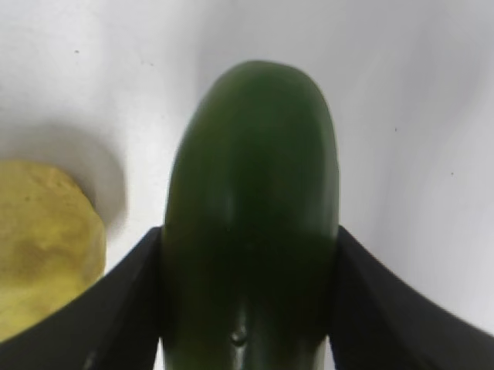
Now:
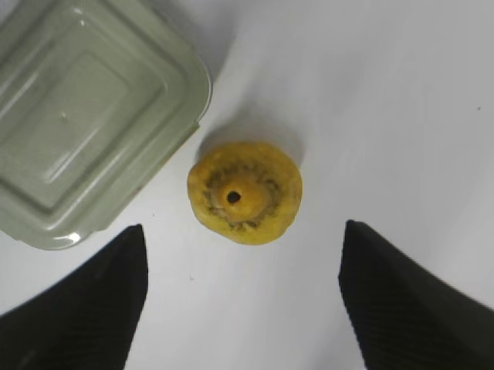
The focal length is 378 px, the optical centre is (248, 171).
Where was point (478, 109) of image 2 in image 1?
out of view
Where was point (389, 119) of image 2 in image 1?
[248, 45]
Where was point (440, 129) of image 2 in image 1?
[359, 35]
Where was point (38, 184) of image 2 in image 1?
out of view
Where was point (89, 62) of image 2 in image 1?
out of view
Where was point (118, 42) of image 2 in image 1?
out of view
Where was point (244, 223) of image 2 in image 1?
out of view
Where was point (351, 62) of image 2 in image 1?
out of view
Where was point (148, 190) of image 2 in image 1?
out of view
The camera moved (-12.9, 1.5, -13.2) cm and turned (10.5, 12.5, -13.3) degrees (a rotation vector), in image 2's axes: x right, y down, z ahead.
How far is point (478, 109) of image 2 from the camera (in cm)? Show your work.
Same point in image 1: out of view, so can't triangulate
Depth ≈ 29.0 cm
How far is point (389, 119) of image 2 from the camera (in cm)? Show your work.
Same point in image 1: (248, 45)
Lens distortion: small
Corrected for the turn = (248, 45) rotated by (-10.5, -12.5, 13.3) degrees = (187, 110)
Parallax in x = 187 - 389 = -202 px
Pixels from centre = 187 - 248 = -61 px
Depth = (focal length * move right - pixels from centre * move ahead) / parallax = (378 * (-12.9) - (-61) * (-13.2)) / (-202) = (-4876.2 - 805.2) / (-202) = -5681.4 / (-202) = 28.1 cm
